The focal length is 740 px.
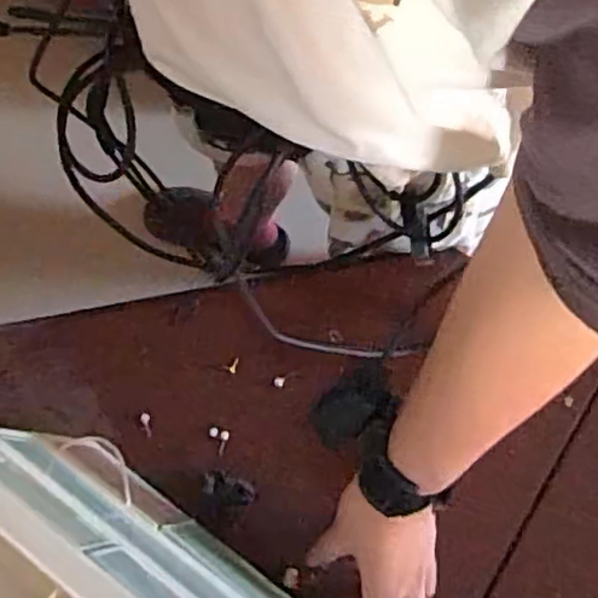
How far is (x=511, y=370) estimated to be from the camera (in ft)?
1.28

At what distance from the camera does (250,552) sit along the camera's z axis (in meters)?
0.60

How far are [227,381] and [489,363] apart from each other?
290mm

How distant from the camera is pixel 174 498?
61.3cm

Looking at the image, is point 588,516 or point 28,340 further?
point 28,340

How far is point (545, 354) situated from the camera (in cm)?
37.1

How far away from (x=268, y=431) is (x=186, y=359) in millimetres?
94

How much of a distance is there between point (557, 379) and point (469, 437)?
0.235 ft

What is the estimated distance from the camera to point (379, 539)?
508 mm

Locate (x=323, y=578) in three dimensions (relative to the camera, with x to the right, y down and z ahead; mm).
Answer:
(21, 207, 586)

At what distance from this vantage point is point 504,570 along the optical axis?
1.946 ft

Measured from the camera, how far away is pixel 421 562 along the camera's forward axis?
1.719 feet

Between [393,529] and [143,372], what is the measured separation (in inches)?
10.04

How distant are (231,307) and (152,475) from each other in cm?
14.8

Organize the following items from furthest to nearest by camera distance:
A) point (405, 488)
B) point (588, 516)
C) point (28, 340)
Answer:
1. point (28, 340)
2. point (588, 516)
3. point (405, 488)

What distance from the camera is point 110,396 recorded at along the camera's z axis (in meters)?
0.64

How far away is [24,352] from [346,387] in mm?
275

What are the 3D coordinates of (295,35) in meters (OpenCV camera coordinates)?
(-0.001, -0.124, 0.336)

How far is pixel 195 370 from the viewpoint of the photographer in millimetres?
644

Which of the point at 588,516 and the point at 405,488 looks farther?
the point at 588,516

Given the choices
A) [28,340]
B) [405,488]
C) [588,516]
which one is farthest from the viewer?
[28,340]

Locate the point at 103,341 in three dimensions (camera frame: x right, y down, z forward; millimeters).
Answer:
(-166, 33, 660)
